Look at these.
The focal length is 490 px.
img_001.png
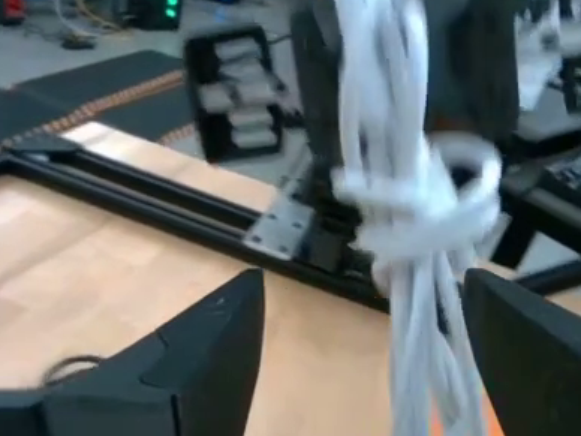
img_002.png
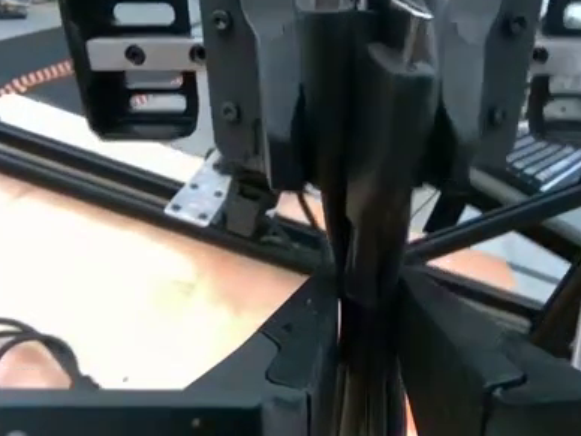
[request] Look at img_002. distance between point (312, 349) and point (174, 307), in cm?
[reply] Approx. 38.9 centimetres
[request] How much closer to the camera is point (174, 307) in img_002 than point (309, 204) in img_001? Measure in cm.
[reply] 14.8 centimetres
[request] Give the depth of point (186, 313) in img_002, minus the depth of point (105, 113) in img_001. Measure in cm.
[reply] -224.6 centimetres
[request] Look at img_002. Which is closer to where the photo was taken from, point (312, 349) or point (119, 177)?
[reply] Point (312, 349)
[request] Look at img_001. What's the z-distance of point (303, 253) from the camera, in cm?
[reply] Approx. 50.5 centimetres
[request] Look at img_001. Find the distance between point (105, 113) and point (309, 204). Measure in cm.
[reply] Approx. 239.7 centimetres
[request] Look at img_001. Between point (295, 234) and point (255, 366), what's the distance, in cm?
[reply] Approx. 43.4 centimetres
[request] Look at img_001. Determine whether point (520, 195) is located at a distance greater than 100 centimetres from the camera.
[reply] Nope
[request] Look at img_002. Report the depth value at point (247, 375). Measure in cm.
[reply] Approx. 6.2 centimetres
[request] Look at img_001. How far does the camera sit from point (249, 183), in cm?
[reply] Approx. 63.6 centimetres
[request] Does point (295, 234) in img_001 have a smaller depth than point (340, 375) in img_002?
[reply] Nope
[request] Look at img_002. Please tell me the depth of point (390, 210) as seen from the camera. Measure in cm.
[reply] Approx. 8.4 centimetres
